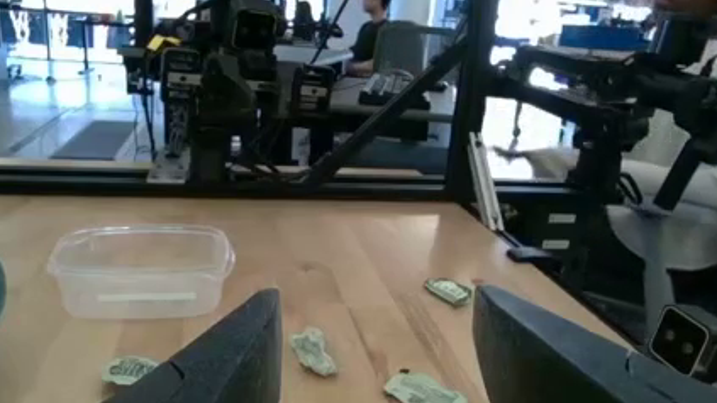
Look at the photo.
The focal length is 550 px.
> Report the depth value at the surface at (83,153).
321.7 cm
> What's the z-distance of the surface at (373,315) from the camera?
47.9 cm
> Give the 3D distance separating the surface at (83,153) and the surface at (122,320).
317.4 cm
